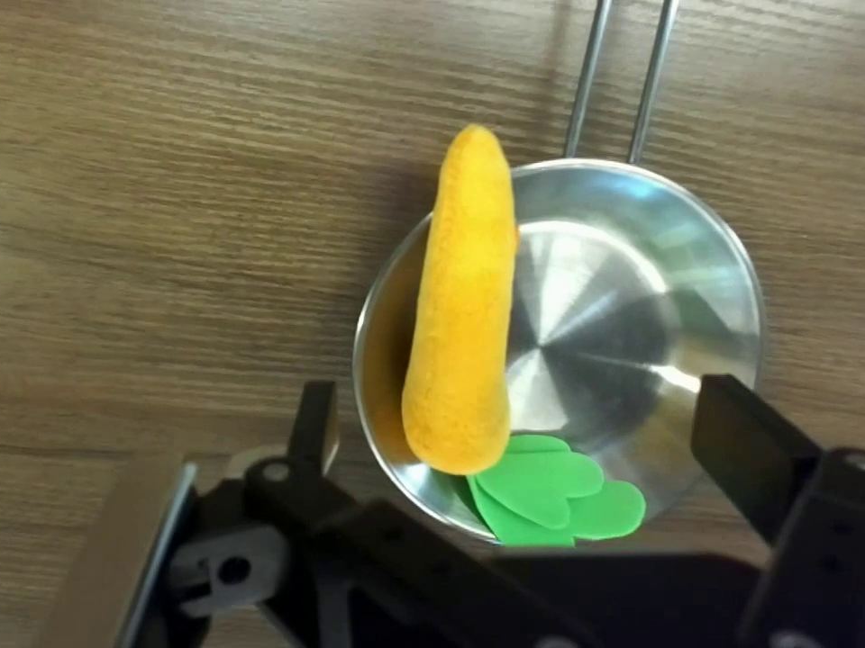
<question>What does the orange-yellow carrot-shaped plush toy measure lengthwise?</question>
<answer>105 mm, roughly.</answer>
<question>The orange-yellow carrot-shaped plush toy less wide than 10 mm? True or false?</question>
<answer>False</answer>
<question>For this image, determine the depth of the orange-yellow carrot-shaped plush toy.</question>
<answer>It's roughly 196 mm from the lens.</answer>
